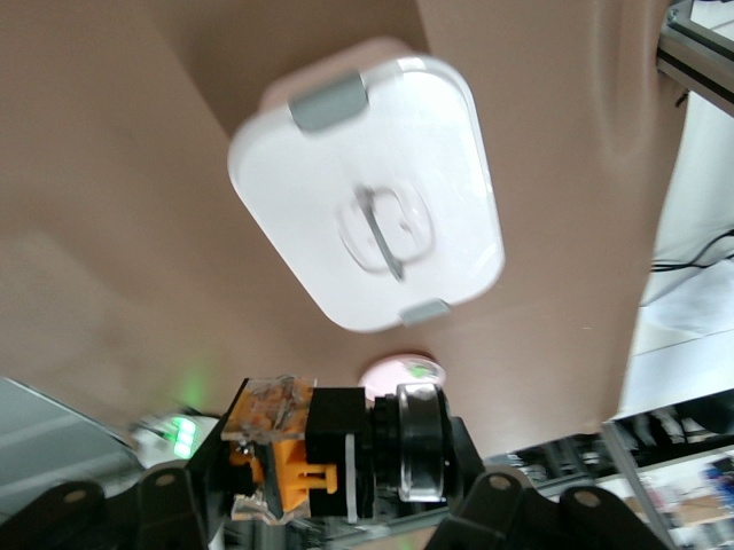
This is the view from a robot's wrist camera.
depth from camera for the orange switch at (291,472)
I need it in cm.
12.3 centimetres.
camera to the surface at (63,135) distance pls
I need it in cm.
51.1 centimetres.
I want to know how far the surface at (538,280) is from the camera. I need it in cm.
82.8 centimetres.
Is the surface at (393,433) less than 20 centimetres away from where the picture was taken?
Yes.
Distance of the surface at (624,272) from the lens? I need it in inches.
33.4 inches.
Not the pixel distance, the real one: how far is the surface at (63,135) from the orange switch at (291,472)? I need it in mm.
558 millimetres.
